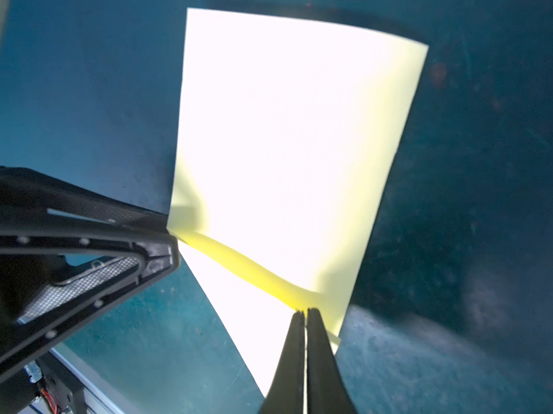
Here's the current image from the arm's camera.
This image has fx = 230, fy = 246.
Question: please estimate depth for pixel <138, 192>
Answer: 0.167 m.

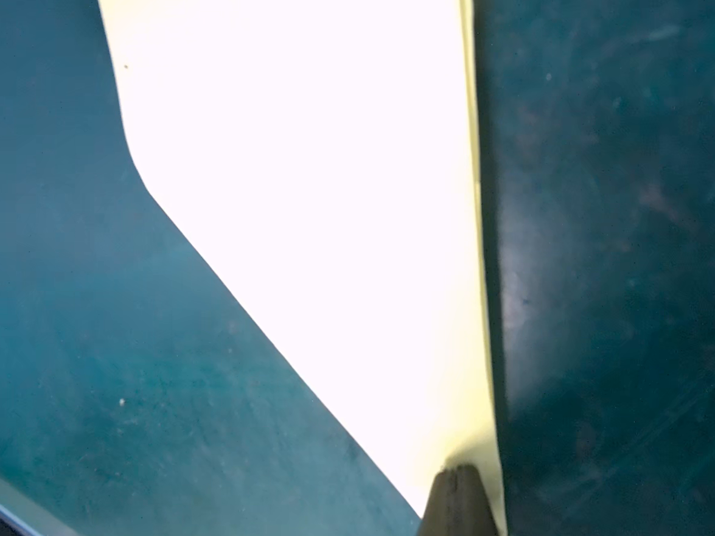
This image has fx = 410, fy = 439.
Question: please estimate depth for pixel <667, 395>
Answer: 0.064 m.

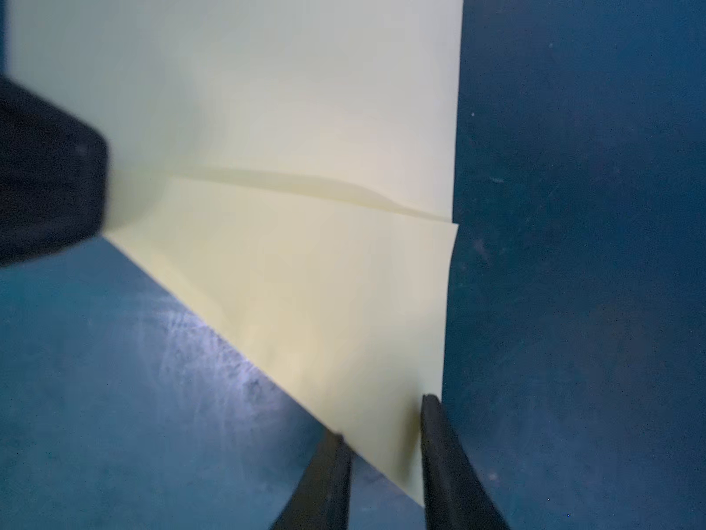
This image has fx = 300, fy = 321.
Question: please estimate depth for pixel <339, 66>
Answer: 0.089 m.

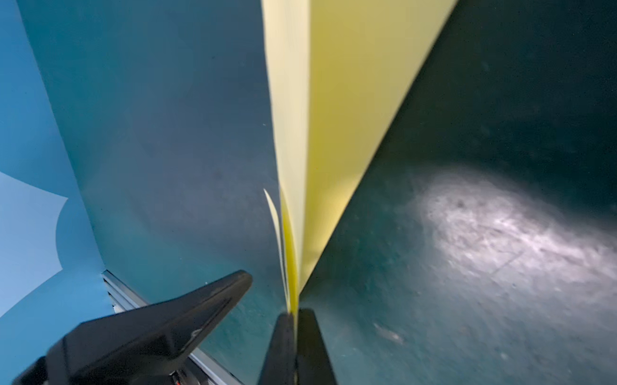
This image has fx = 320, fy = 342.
Question: please estimate depth for pixel <467, 44>
Answer: 0.099 m.

